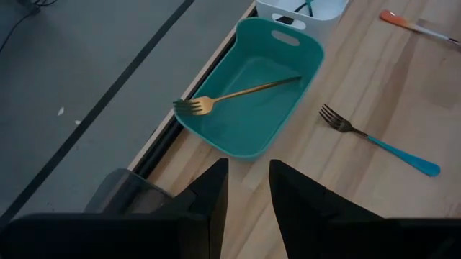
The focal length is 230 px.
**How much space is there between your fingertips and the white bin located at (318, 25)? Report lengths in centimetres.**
31.5 centimetres

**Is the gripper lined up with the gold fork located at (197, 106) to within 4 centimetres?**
no

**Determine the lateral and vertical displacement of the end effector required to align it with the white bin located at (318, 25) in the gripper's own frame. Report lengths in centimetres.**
right by 11.6 centimetres; up by 8.6 centimetres

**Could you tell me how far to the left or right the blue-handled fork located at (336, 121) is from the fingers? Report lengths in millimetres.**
right by 148 millimetres

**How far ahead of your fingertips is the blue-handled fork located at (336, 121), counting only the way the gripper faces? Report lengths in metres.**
0.241 metres

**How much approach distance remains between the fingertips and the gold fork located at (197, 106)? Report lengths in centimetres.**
22.9 centimetres

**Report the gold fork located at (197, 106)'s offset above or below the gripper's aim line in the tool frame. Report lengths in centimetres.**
down by 2.5 centimetres

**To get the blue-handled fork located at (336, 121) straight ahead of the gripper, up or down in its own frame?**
down

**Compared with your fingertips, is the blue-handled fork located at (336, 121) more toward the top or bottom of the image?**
top

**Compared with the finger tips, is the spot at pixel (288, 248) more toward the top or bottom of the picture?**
bottom

